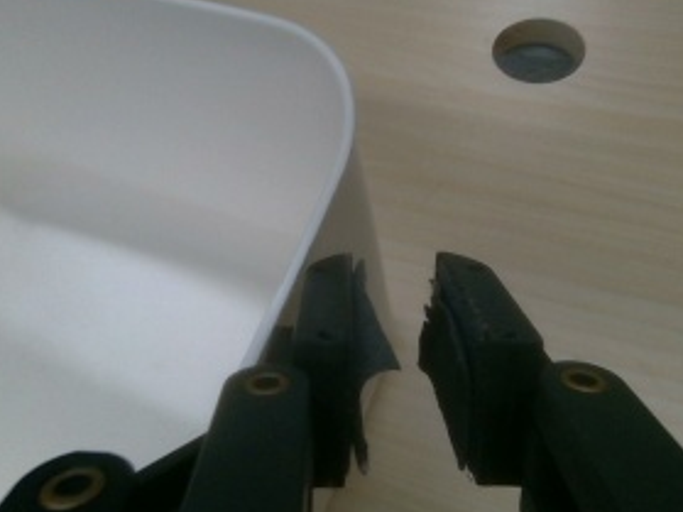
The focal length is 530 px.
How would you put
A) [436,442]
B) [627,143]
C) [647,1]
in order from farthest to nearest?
1. [647,1]
2. [627,143]
3. [436,442]

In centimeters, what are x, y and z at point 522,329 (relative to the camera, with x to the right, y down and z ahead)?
(2.6, 1.1, 7.6)

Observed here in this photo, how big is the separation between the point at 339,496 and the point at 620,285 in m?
0.151

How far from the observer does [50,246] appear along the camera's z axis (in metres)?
0.283

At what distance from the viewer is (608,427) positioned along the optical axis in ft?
0.201

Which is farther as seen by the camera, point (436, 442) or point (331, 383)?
point (436, 442)

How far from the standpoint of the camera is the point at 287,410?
6.5cm

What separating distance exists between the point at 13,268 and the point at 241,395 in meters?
0.266

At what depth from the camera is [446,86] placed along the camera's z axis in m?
0.297

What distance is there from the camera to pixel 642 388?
21.2cm

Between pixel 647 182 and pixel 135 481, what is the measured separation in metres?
0.261

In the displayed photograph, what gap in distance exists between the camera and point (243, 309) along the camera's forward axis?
0.252 metres

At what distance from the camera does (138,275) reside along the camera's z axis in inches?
10.51

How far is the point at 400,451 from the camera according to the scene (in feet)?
0.714

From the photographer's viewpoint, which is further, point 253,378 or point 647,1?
point 647,1

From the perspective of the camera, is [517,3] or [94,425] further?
[517,3]

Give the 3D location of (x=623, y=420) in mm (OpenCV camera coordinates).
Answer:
(33, 19, 62)

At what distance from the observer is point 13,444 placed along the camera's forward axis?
0.786ft

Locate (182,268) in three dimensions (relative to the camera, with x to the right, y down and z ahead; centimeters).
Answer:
(-7.9, 0.6, 26.4)

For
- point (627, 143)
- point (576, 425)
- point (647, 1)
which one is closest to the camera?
point (576, 425)

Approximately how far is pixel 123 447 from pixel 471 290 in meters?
0.200

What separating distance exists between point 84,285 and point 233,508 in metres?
0.250
